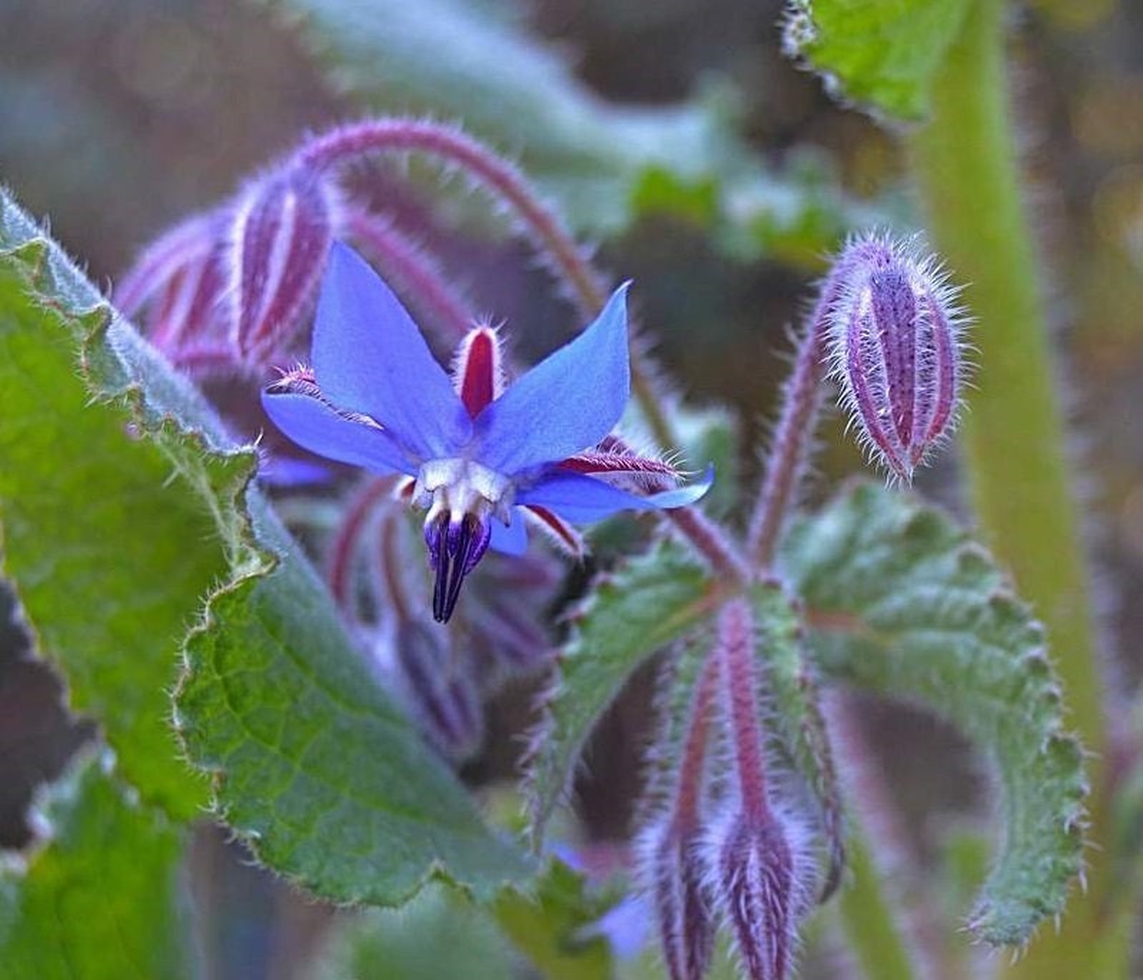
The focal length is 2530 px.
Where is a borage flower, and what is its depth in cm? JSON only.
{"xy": [468, 424], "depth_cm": 11.6}
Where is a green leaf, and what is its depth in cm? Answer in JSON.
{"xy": [950, 670], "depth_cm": 13.6}
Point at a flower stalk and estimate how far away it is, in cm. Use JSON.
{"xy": [515, 202], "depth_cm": 13.8}
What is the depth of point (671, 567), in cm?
13.6
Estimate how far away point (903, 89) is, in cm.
14.4
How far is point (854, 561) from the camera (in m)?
0.14
